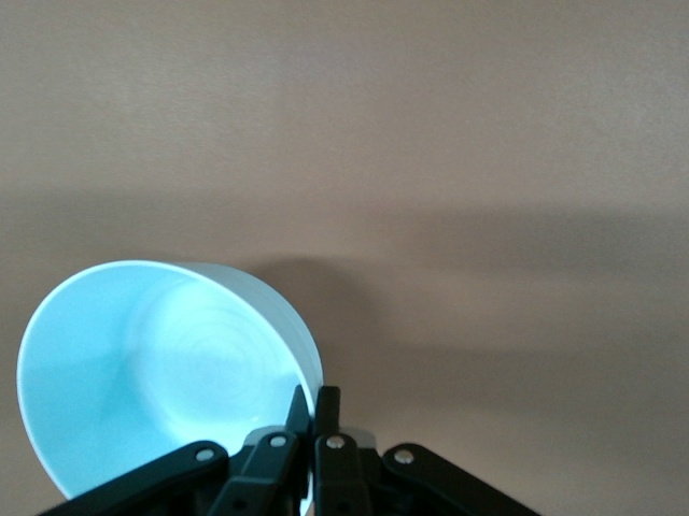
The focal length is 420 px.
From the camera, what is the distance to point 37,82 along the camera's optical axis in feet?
0.688

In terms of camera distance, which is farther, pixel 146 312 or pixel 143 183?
pixel 143 183

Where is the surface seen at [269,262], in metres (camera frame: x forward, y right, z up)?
(0.219, -0.041, -0.002)

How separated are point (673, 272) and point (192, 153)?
0.246m

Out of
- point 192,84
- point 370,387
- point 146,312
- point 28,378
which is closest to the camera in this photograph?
point 28,378

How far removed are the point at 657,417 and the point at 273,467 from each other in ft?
0.715

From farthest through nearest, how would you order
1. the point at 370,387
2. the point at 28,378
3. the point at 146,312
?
the point at 370,387, the point at 146,312, the point at 28,378

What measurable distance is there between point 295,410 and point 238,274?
59 mm

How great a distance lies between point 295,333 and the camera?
0.501 ft

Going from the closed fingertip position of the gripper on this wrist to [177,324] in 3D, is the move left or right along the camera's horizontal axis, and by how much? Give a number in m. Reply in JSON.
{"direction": "left", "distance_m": 0.065}

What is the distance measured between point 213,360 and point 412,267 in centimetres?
10.6

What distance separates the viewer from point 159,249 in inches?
8.80

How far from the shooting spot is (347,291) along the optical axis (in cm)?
21.9

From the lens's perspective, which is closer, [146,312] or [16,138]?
[146,312]

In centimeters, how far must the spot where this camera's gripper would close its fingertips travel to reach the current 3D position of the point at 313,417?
3.0

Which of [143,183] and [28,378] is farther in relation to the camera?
[143,183]

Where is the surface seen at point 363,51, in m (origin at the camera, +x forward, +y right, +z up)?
(0.193, 0.007, 0.097)

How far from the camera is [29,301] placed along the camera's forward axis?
23.7cm

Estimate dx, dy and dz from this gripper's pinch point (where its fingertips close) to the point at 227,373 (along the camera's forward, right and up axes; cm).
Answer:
(2.5, -4.3, 0.8)

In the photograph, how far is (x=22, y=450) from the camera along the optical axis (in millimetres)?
260

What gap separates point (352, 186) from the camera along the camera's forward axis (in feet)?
0.680

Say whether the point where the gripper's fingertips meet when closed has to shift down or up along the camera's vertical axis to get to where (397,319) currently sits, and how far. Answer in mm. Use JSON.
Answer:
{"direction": "up", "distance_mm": 28}

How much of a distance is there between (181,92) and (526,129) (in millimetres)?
168

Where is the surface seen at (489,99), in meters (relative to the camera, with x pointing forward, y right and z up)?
(0.193, 0.066, 0.075)

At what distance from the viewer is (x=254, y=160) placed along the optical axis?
0.209m

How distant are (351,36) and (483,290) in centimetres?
13.9

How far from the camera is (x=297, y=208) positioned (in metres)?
0.212
